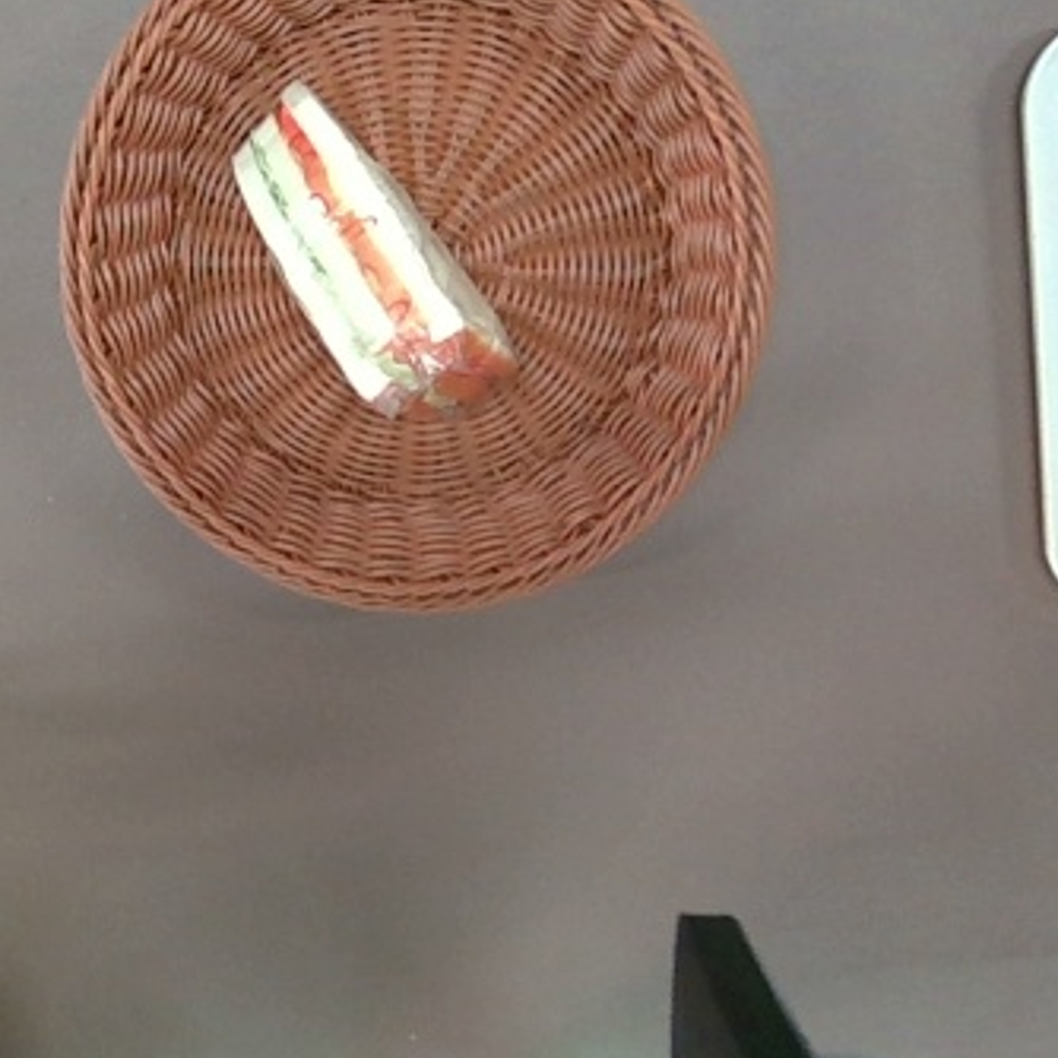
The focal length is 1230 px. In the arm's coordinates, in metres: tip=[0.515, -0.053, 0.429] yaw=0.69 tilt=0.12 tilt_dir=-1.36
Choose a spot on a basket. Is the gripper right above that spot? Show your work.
Basket: at (514, 64)
Where the gripper would land: (432, 407)
Gap right in the picture ≈ 0.036 m
Gap up in the picture ≈ 0.146 m
Picture right, in the arm's axes = (cos(yaw), sin(yaw)) = (cos(0.69), sin(0.69)) = (0.771, 0.637)
Picture up, in the arm's axes = (-sin(yaw), cos(yaw)) = (-0.637, 0.771)
Move = gap right * picture right + gap up * picture up = 0.036 * (0.771, 0.637) + 0.146 * (-0.637, 0.771) = (-0.065, 0.135) m
New position = tip + move = (0.515, -0.053) + (-0.065, 0.135) = (0.450, 0.082) m
Length of the move = sqrt((-0.065)^2 + 0.135^2) = 0.150 m
Lined up (within 0.02 m)? 0.150 >= 0.02, so no
